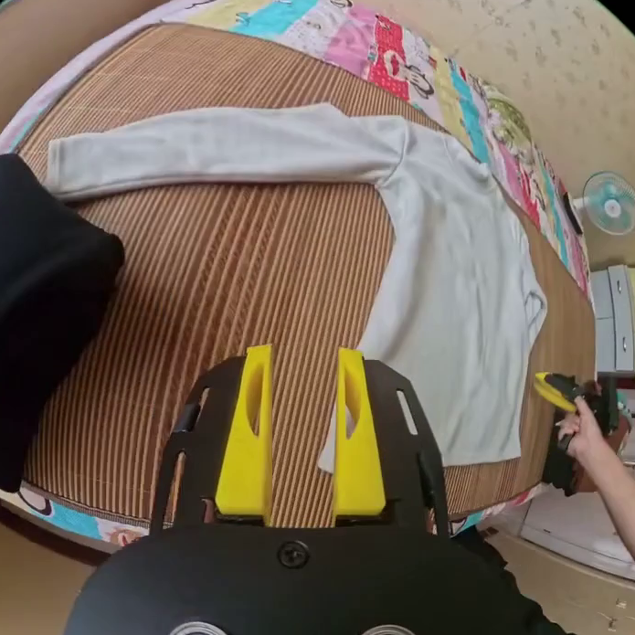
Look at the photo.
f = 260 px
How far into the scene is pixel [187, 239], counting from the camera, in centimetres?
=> About 21.8 cm
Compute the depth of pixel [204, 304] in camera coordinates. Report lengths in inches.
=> About 8.6 in
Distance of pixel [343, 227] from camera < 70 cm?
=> Yes
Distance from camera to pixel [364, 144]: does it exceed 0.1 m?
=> Yes
